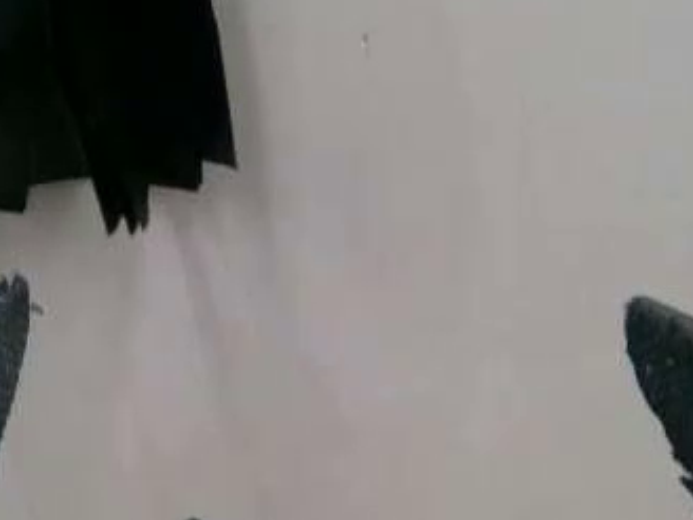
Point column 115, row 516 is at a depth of 57.7 centimeters.
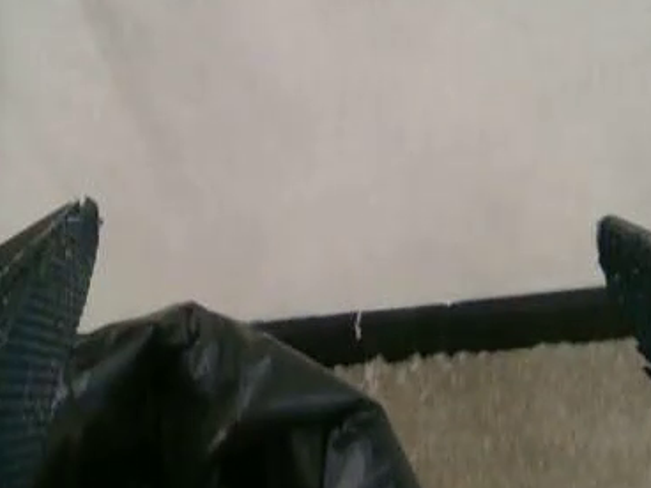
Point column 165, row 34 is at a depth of 33.0 centimeters.
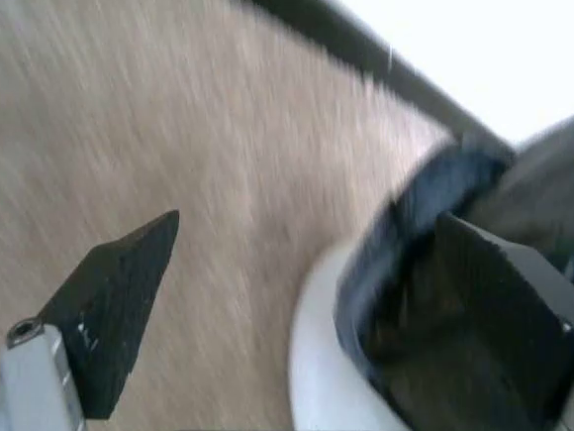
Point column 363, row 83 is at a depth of 47.9 centimeters.
